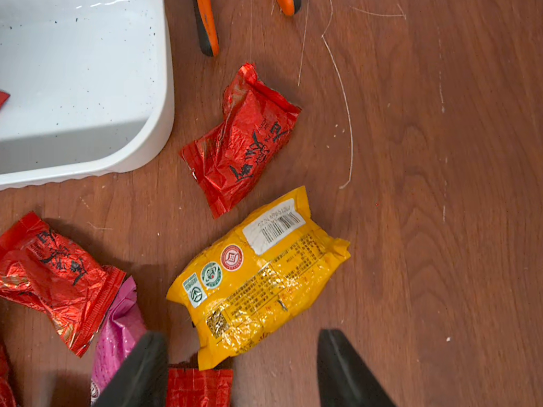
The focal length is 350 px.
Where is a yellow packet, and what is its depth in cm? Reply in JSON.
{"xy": [258, 274], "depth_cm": 22.2}
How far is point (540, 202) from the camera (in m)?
0.25
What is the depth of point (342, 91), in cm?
27.2
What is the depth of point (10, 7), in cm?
29.0
